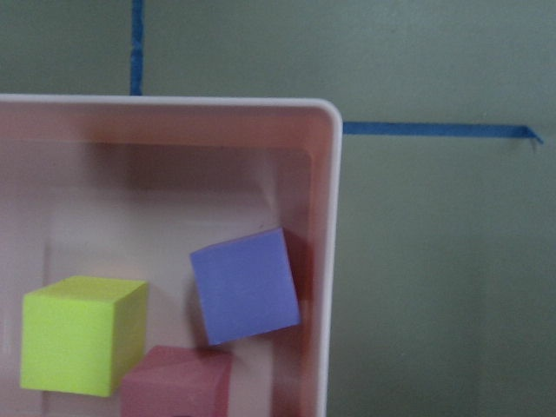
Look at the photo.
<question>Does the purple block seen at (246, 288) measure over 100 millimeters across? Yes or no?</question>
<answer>No.</answer>
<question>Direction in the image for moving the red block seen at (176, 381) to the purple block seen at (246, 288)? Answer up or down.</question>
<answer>Up.</answer>
